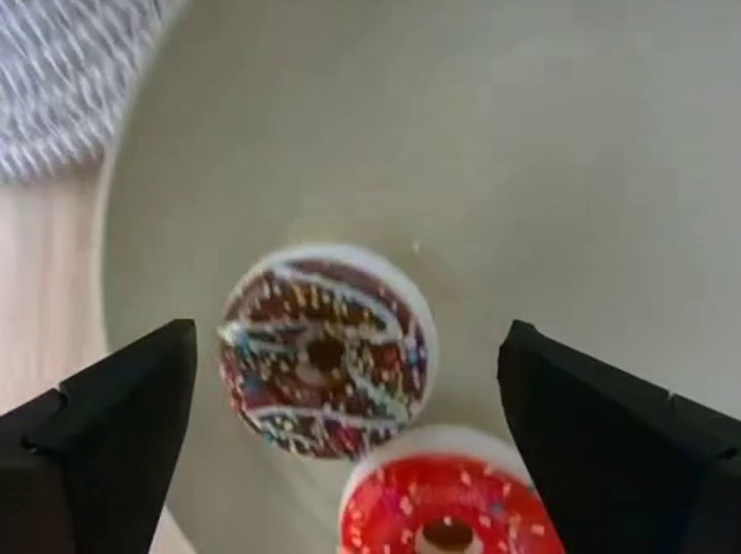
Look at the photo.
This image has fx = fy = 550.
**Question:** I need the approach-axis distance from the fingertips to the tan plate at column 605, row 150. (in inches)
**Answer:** 0.8 inches

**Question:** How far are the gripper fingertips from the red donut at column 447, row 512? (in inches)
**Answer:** 1.8 inches

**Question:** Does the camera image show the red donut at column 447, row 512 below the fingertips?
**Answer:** yes

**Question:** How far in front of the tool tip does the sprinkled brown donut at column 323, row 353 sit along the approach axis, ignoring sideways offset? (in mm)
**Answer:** 8 millimeters

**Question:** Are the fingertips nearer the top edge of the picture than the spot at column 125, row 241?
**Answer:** no

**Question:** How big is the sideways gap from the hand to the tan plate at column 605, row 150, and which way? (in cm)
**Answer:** right by 5.4 centimeters

